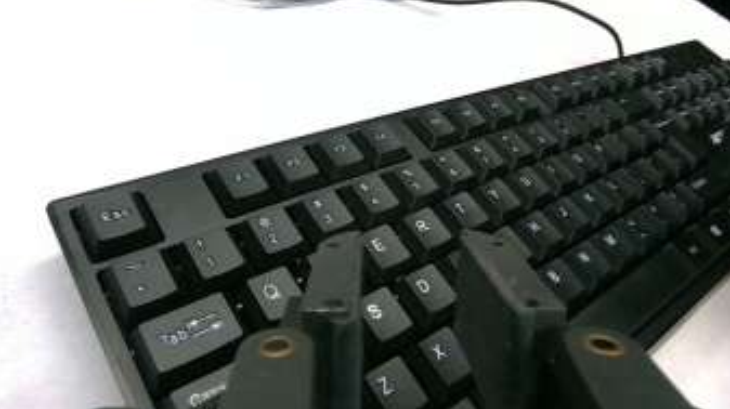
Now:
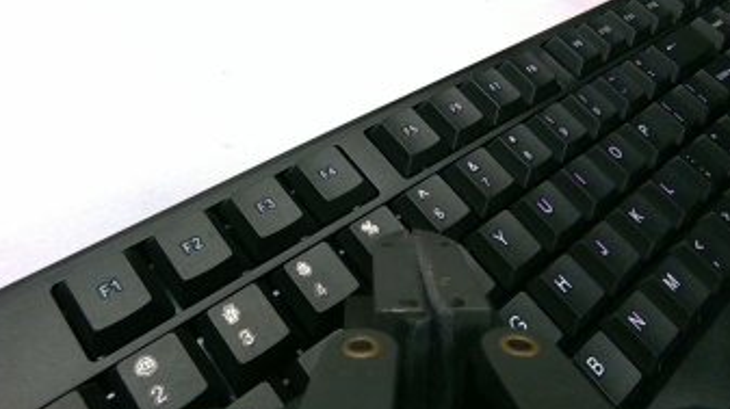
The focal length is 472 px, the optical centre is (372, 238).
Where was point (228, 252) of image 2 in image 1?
[316, 169]
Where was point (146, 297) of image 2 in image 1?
[265, 185]
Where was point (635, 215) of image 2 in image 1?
[588, 197]
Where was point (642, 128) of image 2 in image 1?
[598, 147]
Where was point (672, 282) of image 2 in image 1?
[611, 240]
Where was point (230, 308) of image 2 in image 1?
[317, 201]
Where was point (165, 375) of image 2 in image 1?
[277, 229]
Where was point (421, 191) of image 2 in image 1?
[441, 158]
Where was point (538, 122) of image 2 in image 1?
[524, 131]
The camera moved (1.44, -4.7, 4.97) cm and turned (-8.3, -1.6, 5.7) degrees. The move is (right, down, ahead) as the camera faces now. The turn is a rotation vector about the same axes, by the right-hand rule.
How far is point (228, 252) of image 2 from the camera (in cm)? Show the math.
Same point in image 1: (316, 169)
Lens distortion: small
With the camera's turn undone = (316, 169) rotated by (8.3, 1.6, -5.7) degrees = (318, 103)
Parallax in y = 103 − 252 = -149 px
Pixels from centre = 103 − 238 = -135 px
Depth = (focal length × move down − pixels from centre × move ahead) / parallax = (472 × (-4.7) − (-135) × 4.97) / (-149) = (-2218.4 − (-670.95)) / (-149) = -1547.45 / (-149) = 10.4 cm
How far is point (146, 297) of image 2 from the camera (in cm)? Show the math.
Same point in image 1: (265, 185)
Lens distortion: small
With the camera's turn undone = (265, 185) rotated by (8.3, 1.6, -5.7) degrees = (268, 125)
Parallax in y = 125 − 297 = -172 px
Pixels from centre = 125 − 238 = -113 px
Depth = (focal length × move down − pixels from centre × move ahead) / parallax = (472 × (-4.7) − (-113) × 4.97) / (-172) = (-2218.4 − (-561.61)) / (-172) = -1656.79 / (-172) = 9.6 cm
